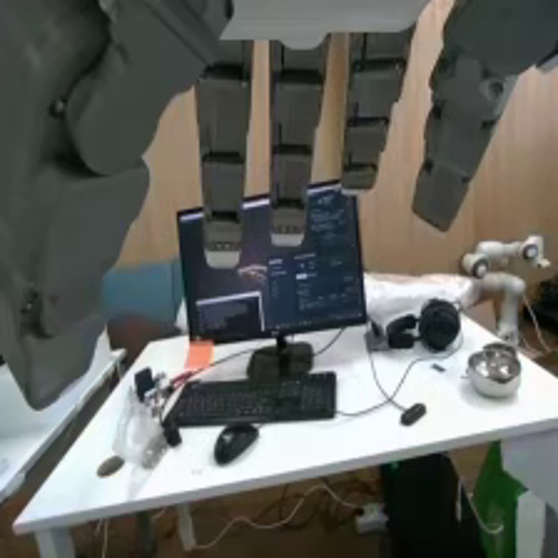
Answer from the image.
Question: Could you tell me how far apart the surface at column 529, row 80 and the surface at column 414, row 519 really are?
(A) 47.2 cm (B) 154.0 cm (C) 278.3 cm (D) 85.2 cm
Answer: C

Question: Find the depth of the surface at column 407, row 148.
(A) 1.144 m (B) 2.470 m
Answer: B

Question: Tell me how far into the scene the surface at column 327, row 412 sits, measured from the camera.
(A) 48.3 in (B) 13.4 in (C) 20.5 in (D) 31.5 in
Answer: D

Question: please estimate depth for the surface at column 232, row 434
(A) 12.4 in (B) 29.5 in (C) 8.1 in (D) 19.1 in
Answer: B

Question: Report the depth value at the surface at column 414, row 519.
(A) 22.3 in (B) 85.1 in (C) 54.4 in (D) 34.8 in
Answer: D

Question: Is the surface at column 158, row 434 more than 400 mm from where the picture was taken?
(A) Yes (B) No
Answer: A

